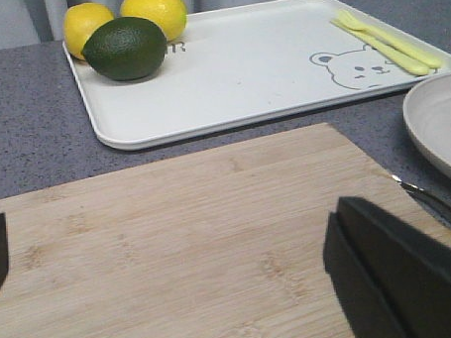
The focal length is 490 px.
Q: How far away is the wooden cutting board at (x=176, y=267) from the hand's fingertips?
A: 175 mm
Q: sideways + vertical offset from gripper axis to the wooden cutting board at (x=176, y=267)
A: 9 mm right / 108 mm down
